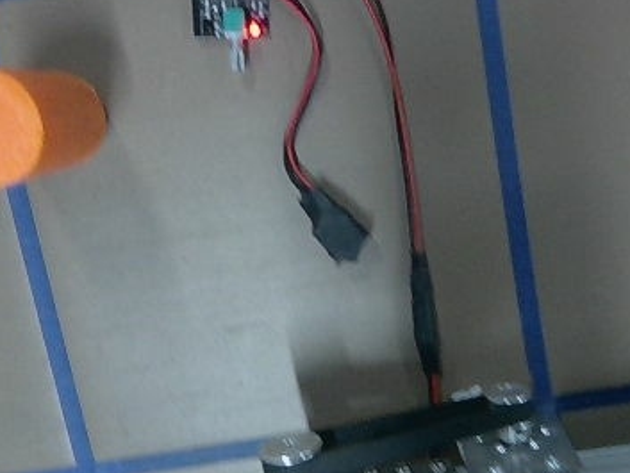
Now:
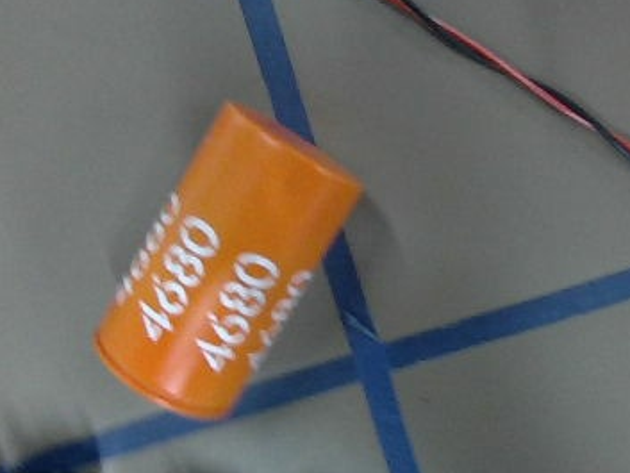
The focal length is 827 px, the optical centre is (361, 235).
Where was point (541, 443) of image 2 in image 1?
[87, 71]
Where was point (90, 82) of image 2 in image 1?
out of view
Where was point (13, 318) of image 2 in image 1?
out of view
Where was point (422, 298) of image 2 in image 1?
out of view
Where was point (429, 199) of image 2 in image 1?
out of view
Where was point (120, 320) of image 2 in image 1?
out of view
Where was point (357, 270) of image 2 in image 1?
out of view
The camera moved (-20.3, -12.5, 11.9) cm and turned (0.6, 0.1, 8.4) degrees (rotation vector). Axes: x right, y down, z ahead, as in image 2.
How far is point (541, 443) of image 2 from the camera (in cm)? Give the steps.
In image 1: (87, 71)
Lens distortion: small
Corrected for the turn = (87, 71) rotated by (-0.6, -0.1, -8.4) degrees = (66, 122)
Disparity in x = 66 - 541 = -475 px
Pixels from centre = 66 - 361 = -295 px
Depth = (focal length · move right - pixels from centre · move ahead) / disparity = (827 · (-20.3) - (-295) · 11.9) / (-475) = (-16788.1 - (-3510.5)) / (-475) = -13277.6 / (-475) = 28.0 cm
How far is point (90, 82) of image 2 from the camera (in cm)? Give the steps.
In image 1: out of view, so can't triangulate
Estimated depth ≈ 26.1 cm
